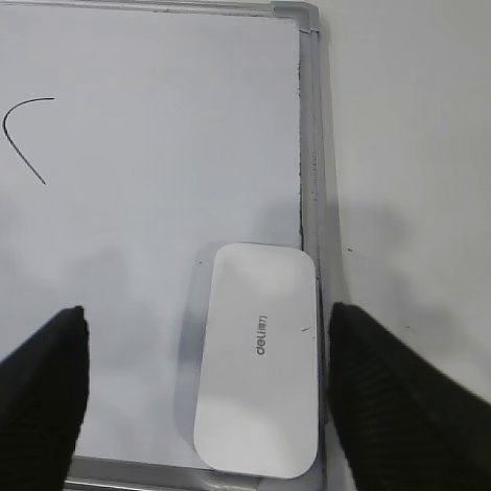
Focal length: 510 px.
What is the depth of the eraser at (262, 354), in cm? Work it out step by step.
True size ~ 12.9 cm
Edge pixels: (252, 473), (273, 246)
Size in the image = sqrt((273 - 252)**2 + (473 - 246)**2) = 228 px
Distance from the camera = focal length * true size / size in the image = 510 * 12.9 / 228 = 28.9 cm
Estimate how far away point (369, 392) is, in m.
0.10
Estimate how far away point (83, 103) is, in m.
0.43
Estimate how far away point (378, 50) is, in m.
0.48
